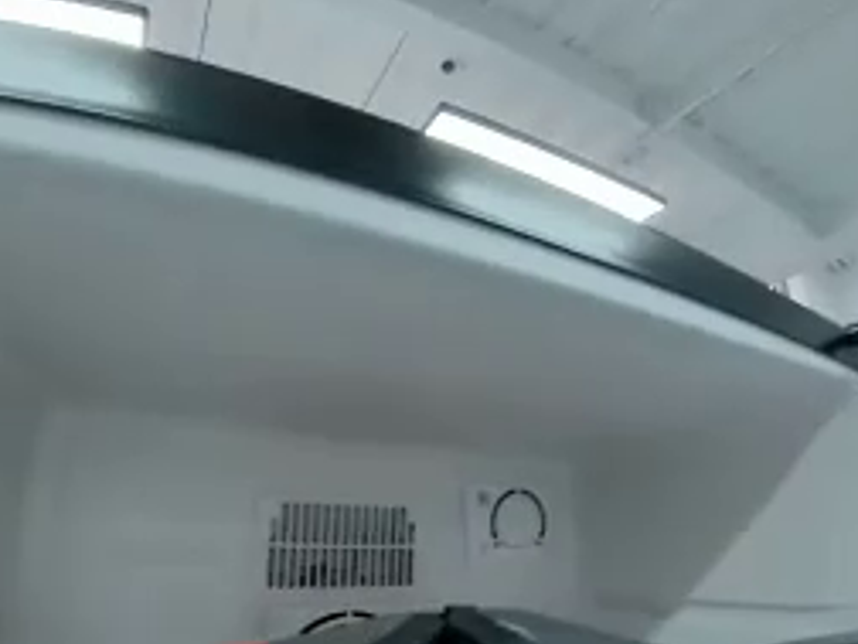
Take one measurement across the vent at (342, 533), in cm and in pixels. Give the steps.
Physical size: about 5.1 cm
Opposite edges: (342, 502), (342, 591)
Size in pixels = 591 - 502 = 89 px
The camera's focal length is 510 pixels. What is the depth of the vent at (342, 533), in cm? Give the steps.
Distance = focal length * physical size / size in pixels = 510 * 5.1 / 89 = 29.2 cm
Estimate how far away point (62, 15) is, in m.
1.160
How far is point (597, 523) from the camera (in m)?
0.340
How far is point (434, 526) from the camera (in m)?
0.308
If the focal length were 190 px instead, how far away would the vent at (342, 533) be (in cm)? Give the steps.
Distance = focal length * physical size / size in pixels = 190 * 5.1 / 89 = 10.9 cm
